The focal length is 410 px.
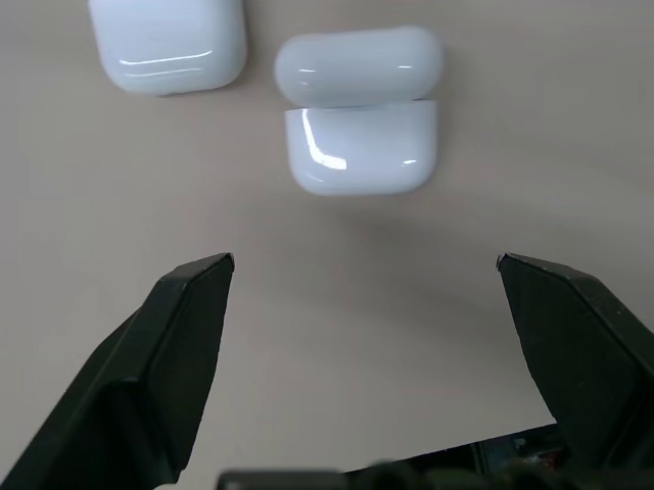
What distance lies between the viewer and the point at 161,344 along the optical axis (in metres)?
0.062

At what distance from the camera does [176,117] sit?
0.137m

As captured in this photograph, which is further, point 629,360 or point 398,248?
point 398,248

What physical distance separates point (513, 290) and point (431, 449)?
0.084 m

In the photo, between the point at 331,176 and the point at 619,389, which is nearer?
the point at 619,389

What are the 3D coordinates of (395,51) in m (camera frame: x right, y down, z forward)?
(0.019, -0.053, 0.107)

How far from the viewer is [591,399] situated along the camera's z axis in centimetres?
6.9

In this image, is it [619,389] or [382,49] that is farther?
[382,49]

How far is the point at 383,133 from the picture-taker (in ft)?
0.423

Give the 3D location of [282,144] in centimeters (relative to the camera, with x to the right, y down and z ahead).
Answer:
(-1.5, -3.5, 13.5)

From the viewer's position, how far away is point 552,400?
79 mm

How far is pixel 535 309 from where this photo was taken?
3.37 inches

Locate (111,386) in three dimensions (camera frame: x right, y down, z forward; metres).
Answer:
(-0.032, 0.020, 0.059)

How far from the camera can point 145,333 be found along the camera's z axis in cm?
6.4

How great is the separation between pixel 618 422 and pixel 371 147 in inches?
3.73

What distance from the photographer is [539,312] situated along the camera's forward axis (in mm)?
84

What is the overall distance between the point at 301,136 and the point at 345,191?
23 mm

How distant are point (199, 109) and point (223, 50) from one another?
25mm

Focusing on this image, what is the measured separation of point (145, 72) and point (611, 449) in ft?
0.469

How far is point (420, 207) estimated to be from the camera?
0.136 meters

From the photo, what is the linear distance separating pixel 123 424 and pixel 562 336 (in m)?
0.079
